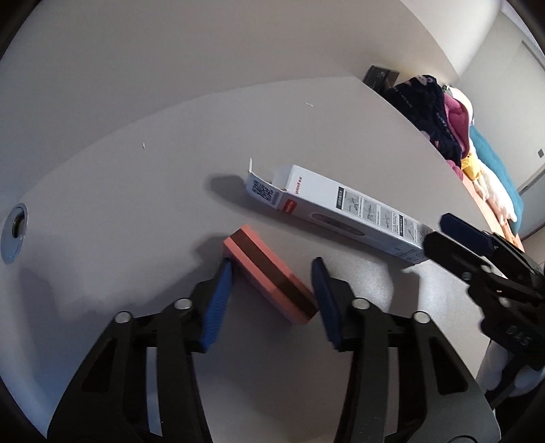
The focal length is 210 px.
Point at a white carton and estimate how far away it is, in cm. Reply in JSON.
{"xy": [337, 211], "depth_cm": 13.3}
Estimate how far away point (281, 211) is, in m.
0.15
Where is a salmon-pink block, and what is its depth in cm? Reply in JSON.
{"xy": [269, 278], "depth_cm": 10.9}
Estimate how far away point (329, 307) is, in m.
0.08
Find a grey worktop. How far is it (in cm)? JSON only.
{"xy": [112, 191], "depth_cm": 12.7}
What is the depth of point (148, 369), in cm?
8.3
